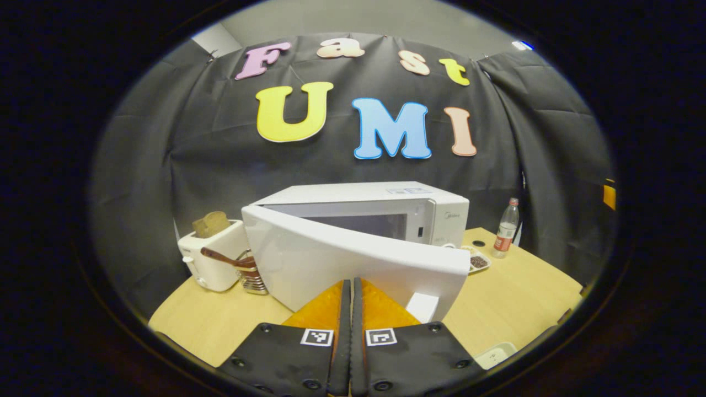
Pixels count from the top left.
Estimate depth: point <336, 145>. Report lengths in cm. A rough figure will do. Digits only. 70
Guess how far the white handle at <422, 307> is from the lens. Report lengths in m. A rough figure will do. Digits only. 0.11
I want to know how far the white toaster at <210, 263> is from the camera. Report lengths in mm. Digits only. 321
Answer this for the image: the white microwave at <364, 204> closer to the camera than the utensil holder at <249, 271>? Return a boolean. True
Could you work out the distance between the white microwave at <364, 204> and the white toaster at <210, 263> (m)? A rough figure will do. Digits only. 0.43
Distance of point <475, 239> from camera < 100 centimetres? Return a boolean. True
